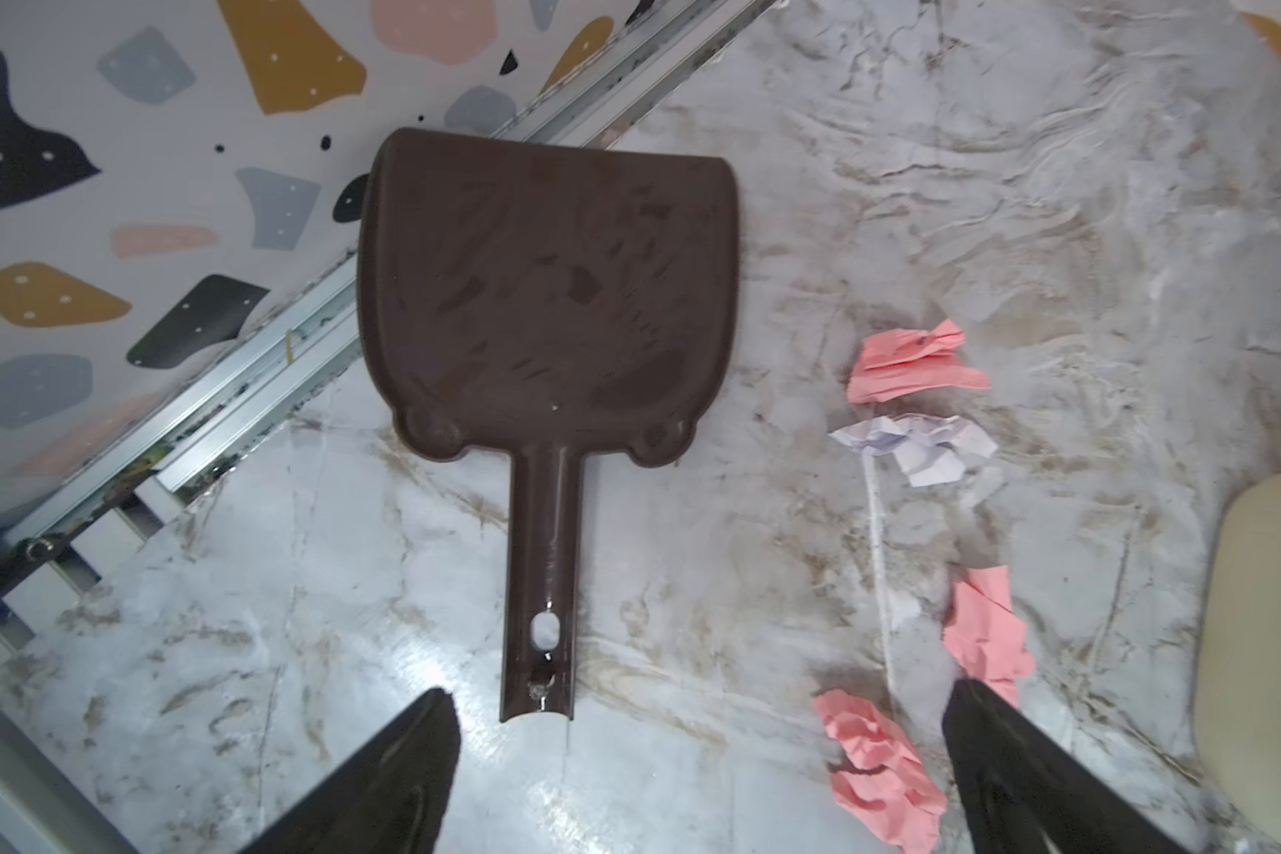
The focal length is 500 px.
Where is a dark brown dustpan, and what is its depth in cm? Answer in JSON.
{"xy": [549, 264], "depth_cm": 23.9}
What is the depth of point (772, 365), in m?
0.250
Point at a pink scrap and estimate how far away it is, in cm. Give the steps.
Location: (889, 793)
Endpoints: (836, 800), (913, 747)
Span in pixels = √((913 - 836)² + (800 - 747)²) = 93 px
Actual span ≈ 4.3 cm
Depth = focal length · actual span / span in pixels = 500 · 4.3 / 93 = 23.1 cm
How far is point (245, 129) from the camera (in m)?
0.193
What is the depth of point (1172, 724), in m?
0.261
